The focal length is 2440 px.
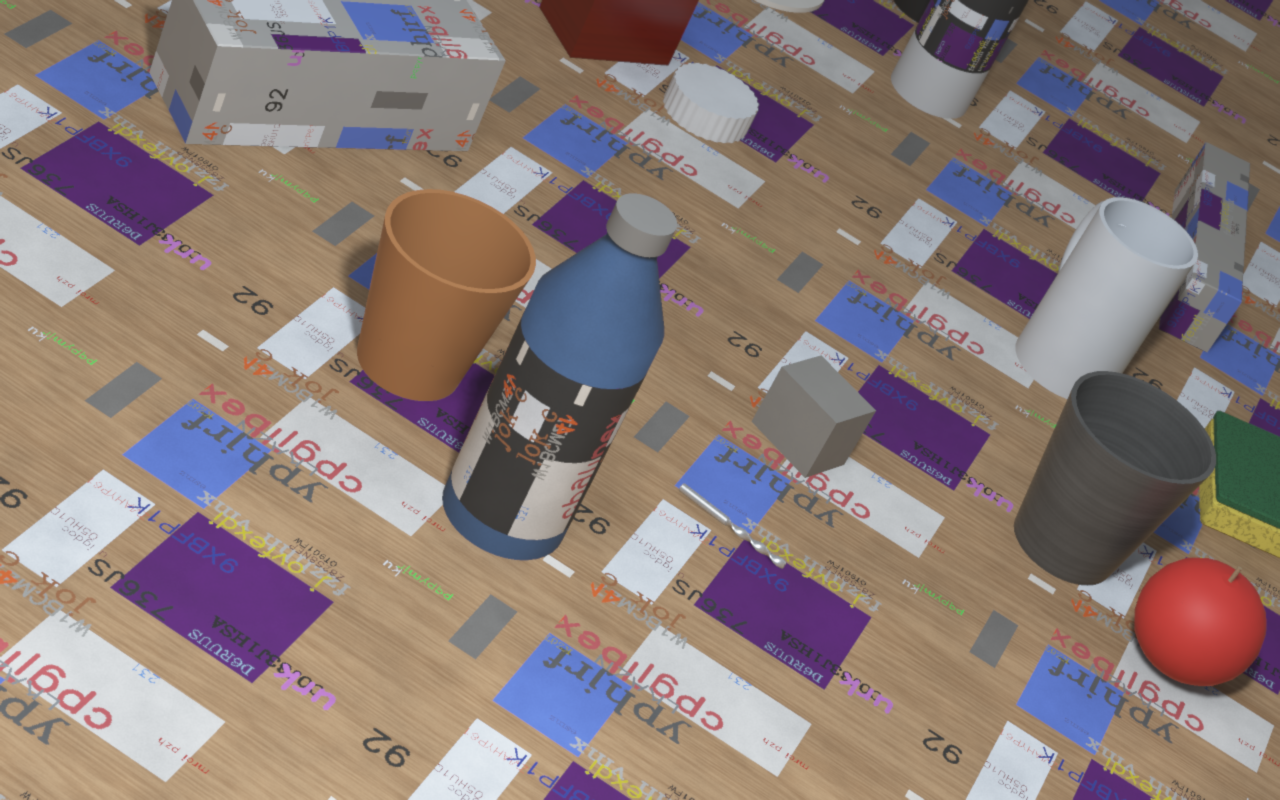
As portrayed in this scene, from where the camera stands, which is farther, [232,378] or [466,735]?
[232,378]

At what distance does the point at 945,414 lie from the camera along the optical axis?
57.12 inches

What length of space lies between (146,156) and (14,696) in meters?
0.408

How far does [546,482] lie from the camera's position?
117.8cm

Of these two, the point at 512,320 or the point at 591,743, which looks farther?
the point at 512,320

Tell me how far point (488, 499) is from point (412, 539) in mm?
42

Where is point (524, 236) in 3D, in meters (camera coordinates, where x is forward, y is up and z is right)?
(1.267, 0.085, -0.060)

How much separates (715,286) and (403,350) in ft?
0.893

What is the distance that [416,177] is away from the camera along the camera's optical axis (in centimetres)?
142.6

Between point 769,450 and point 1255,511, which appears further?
point 1255,511

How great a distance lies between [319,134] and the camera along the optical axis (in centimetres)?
140.3

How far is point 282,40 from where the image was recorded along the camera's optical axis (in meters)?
1.351

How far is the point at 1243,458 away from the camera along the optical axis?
1491 millimetres

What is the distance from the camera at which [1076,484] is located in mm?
1331

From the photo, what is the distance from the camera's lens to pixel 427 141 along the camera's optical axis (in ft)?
4.742

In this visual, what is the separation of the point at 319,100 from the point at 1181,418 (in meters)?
0.519

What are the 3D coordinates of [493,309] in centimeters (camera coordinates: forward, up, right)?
(123.3, 4.6, -7.4)
